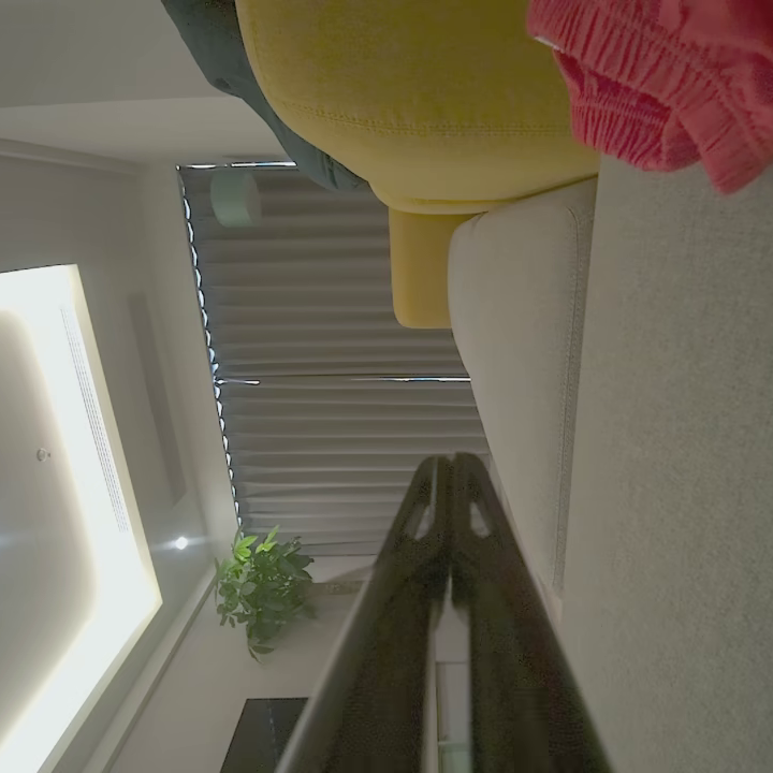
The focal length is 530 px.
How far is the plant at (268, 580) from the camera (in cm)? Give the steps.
Actual span ≈ 74.4 cm
Edges: (220, 620), (302, 553)
Span in pixels = √((302 - 220)² + (620 - 553)²) = 106 px
Depth = focal length · actual span / span in pixels = 530 · 74.4 / 106 = 372.0 cm
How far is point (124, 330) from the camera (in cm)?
325.0
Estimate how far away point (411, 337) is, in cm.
381.7
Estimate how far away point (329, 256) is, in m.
3.616
